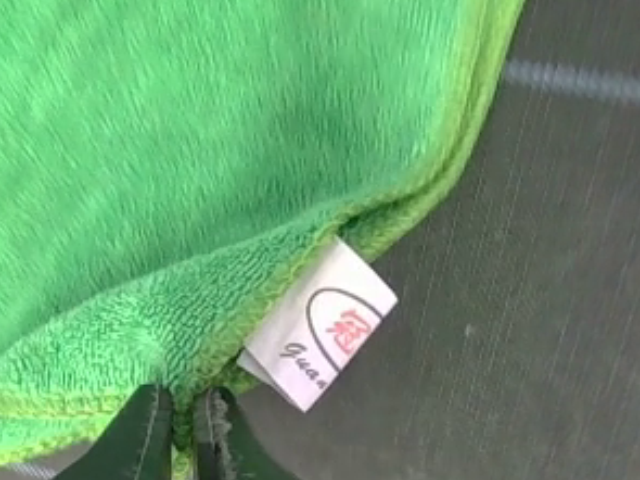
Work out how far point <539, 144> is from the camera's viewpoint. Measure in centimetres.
The depth is 17.0 centimetres.
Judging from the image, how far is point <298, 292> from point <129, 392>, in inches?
They're about 1.4 inches apart.
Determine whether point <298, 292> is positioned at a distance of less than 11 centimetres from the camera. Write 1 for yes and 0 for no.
0
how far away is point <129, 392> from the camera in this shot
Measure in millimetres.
I'd say 146 millimetres.
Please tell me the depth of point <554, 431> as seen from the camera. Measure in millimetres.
It's roughly 178 millimetres from the lens.
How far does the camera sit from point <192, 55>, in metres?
0.168 metres.
